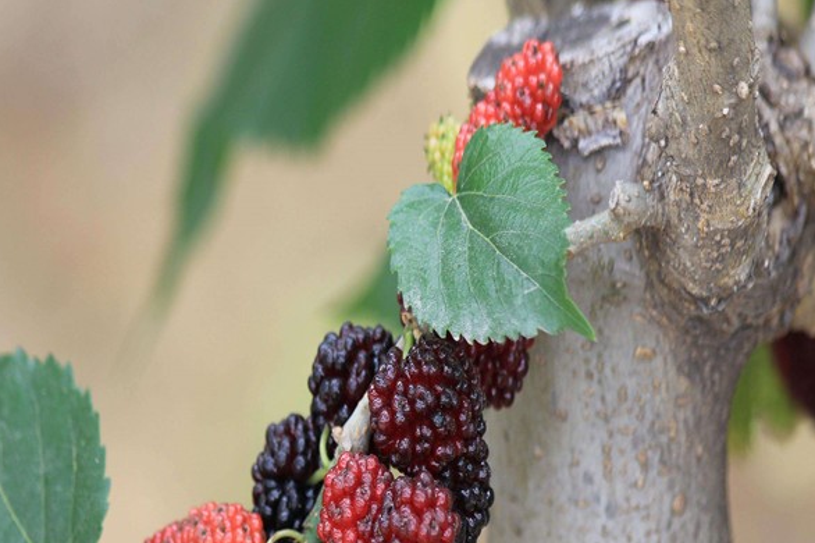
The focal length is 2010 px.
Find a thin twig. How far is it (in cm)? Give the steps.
Pixel: (615, 219)
Opposite edges: (566, 251), (652, 197)
Span in the image = √((652 − 566)² + (251 − 197)²) = 102 px
Physical span ≈ 1.2 cm
Depth = focal length × physical span ÷ span in the image = 2010 × 1.2 ÷ 102 = 23.6 cm
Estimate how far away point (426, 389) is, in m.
0.24
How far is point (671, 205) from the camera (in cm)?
24.9
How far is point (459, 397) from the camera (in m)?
0.24
